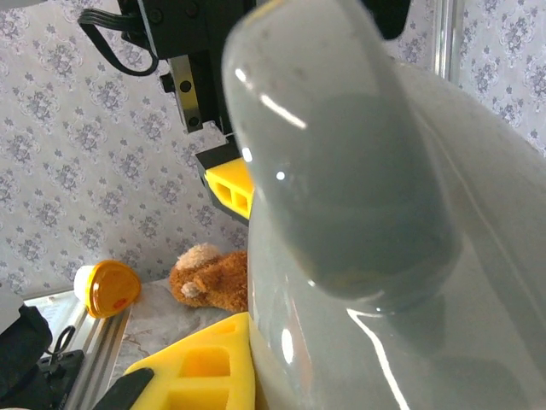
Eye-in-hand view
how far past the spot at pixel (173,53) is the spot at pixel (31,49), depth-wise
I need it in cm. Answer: Approximately 39.3 cm.
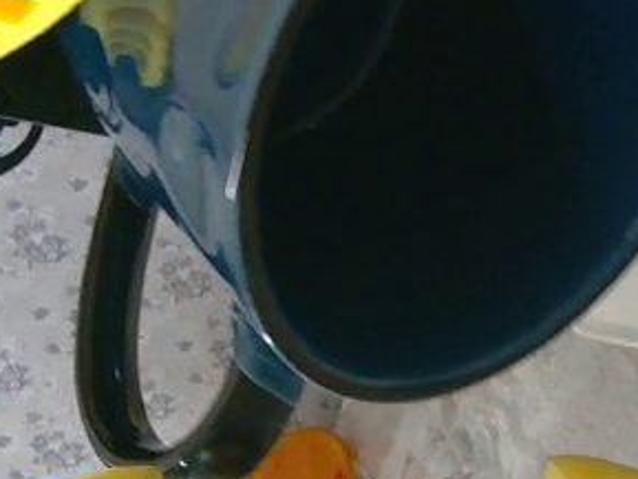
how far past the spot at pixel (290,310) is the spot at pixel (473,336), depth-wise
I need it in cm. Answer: Approximately 2.4 cm.
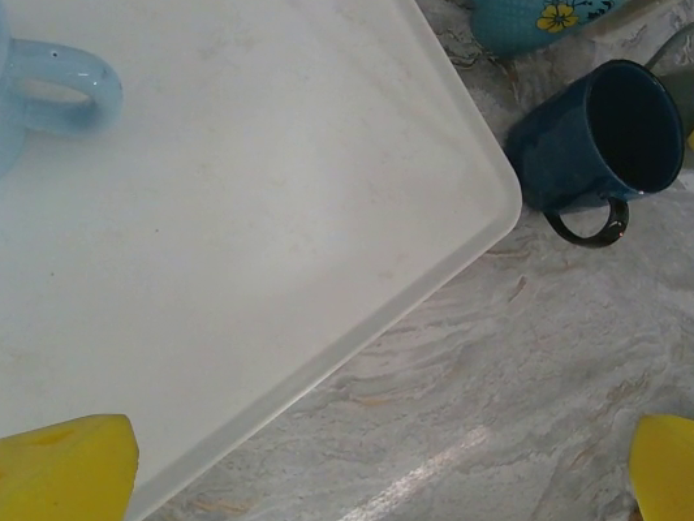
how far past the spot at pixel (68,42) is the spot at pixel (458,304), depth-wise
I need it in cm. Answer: Approximately 7.0 cm.
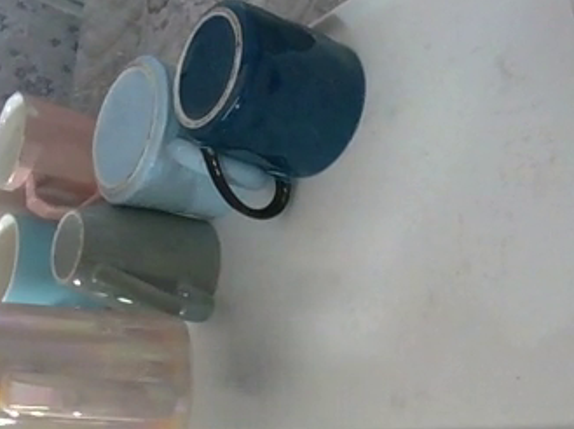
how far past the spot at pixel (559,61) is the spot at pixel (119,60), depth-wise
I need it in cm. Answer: Approximately 41.0 cm.
